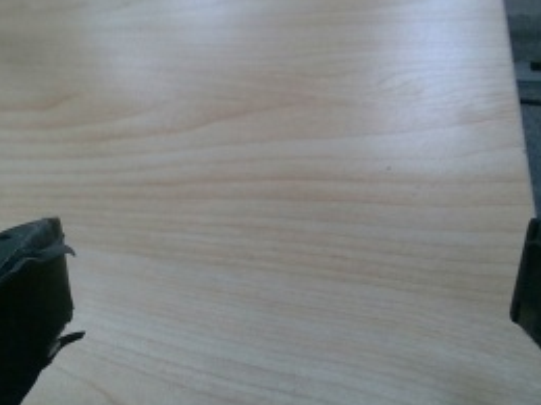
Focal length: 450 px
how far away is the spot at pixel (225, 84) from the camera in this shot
Close to 8.2 in.
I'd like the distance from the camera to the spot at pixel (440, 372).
Approximately 4.5 in.
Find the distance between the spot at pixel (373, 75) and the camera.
7.9 in.
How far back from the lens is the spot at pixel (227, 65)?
It's 8.7 in away.
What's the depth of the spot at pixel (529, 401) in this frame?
Roughly 4.2 in from the viewpoint.
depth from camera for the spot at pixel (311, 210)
Maybe 6.0 in.
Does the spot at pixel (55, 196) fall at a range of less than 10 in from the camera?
Yes.
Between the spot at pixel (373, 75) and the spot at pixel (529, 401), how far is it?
Around 5.5 in, point to point.
